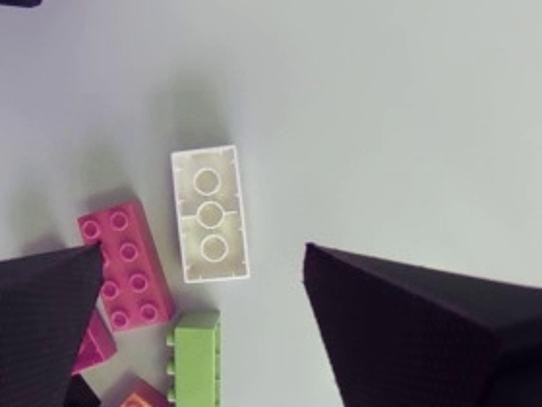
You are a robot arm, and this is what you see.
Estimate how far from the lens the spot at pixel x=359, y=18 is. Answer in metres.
Looks like 0.23 metres.
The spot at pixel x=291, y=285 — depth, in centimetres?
It's roughly 23 centimetres from the lens.
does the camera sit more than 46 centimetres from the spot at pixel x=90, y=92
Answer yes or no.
No
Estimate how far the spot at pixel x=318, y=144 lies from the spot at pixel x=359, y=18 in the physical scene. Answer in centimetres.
Somewhere around 8 centimetres.
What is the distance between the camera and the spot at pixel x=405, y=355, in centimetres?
Around 8 centimetres.
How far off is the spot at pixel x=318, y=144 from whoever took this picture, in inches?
9 inches or so.
